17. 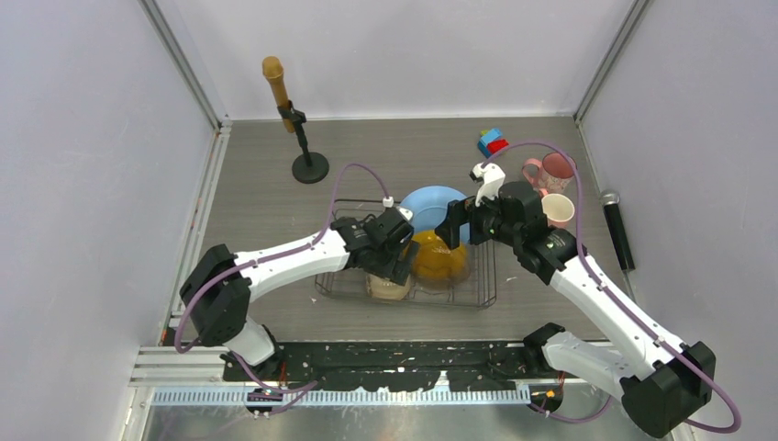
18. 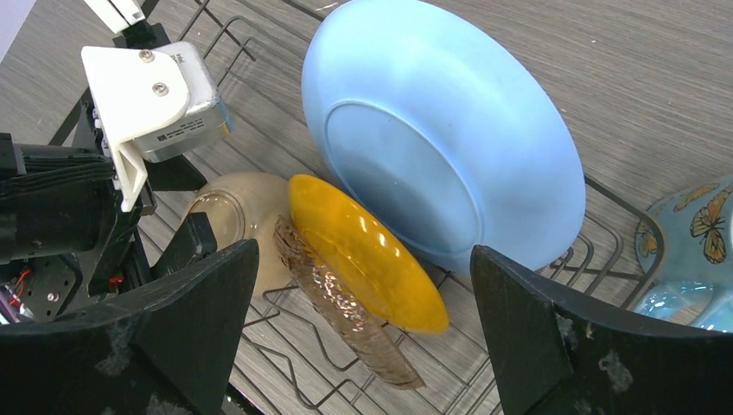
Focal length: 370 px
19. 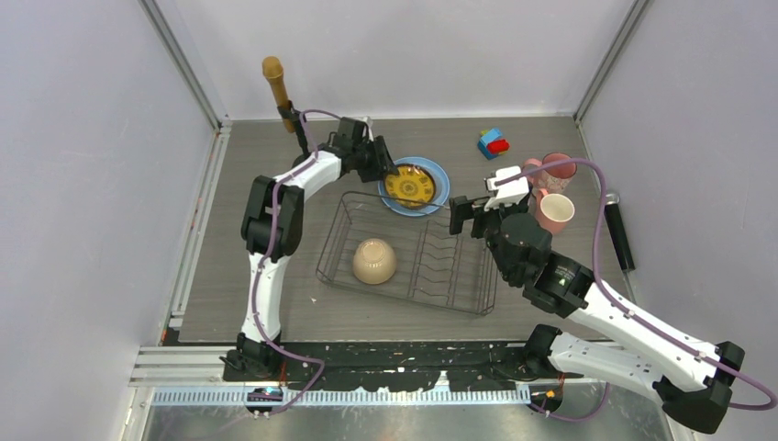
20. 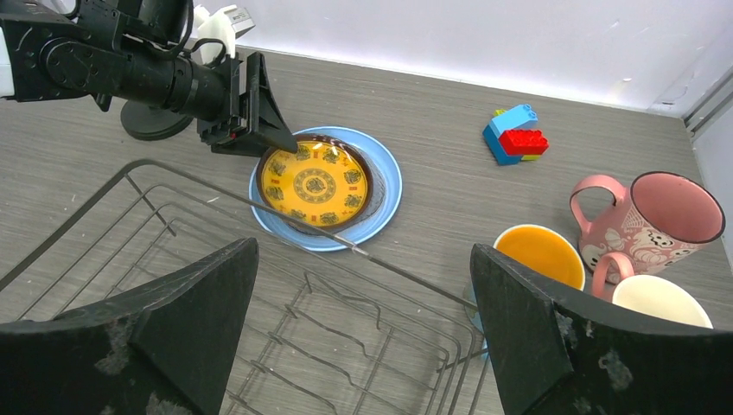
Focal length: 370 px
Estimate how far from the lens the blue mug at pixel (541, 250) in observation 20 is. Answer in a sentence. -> From the look of it, the blue mug at pixel (541, 250) in observation 20 is 14.4 inches from the camera.
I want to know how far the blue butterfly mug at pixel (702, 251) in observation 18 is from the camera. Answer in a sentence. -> The depth of the blue butterfly mug at pixel (702, 251) in observation 18 is 7.7 inches.
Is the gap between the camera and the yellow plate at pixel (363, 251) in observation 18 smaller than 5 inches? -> no
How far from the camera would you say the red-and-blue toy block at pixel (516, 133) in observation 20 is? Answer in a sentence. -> The distance between the lens and the red-and-blue toy block at pixel (516, 133) in observation 20 is 20.6 inches.
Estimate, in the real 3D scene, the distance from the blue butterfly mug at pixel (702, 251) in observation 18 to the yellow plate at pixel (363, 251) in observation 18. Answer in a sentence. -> The Euclidean distance from the blue butterfly mug at pixel (702, 251) in observation 18 to the yellow plate at pixel (363, 251) in observation 18 measures 7.1 inches.
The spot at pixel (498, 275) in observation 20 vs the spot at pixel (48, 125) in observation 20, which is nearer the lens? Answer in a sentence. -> In the comparison between the spot at pixel (498, 275) in observation 20 and the spot at pixel (48, 125) in observation 20, the closer to the camera is the spot at pixel (498, 275) in observation 20.
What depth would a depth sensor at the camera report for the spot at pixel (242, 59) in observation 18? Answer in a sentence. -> From the lens, the spot at pixel (242, 59) in observation 18 is about 16.2 inches away.
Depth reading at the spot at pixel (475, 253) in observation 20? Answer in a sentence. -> Relative to the camera, the spot at pixel (475, 253) in observation 20 sits at a depth of 5.7 inches.
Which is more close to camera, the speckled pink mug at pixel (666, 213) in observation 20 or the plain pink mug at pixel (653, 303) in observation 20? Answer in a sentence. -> When the speckled pink mug at pixel (666, 213) in observation 20 and the plain pink mug at pixel (653, 303) in observation 20 are compared by distance to the camera, the closer is the plain pink mug.
